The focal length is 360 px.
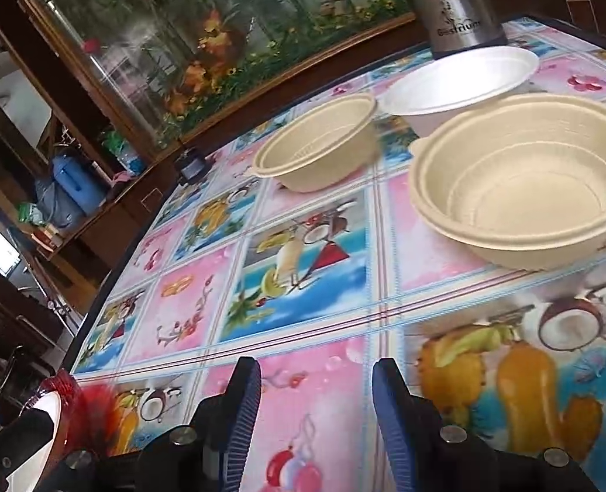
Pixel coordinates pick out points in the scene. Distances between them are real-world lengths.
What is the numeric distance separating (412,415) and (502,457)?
0.088 ft

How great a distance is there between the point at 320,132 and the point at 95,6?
1.484 meters

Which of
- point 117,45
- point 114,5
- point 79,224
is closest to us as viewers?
point 114,5

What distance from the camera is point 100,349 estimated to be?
15.37 inches

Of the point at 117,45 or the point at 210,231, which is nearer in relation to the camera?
the point at 210,231

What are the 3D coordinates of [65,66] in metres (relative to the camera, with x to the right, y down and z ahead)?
(-1.186, -0.926, 1.356)

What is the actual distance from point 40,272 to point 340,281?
7.995 ft

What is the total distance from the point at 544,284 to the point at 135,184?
1.636 meters

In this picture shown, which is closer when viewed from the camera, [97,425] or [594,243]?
[594,243]

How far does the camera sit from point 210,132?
4.640ft

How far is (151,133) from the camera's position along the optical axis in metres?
1.507

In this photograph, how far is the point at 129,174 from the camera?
1.528 m

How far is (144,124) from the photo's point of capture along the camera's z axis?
1.480m

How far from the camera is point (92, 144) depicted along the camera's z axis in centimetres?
147.4

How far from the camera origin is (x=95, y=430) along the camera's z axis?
27.2 centimetres

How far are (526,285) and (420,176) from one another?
90mm

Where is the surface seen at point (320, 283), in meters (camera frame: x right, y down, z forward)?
(0.013, 0.026, 0.253)

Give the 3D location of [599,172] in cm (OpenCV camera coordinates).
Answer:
(18.2, -5.1, 16.4)

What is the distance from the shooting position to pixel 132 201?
5.008 feet

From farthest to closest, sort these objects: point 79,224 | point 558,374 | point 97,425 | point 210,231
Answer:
point 79,224, point 210,231, point 97,425, point 558,374

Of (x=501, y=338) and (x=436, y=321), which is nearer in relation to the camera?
(x=501, y=338)

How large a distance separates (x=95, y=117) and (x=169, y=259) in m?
1.498

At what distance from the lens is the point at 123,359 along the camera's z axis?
33.9 centimetres
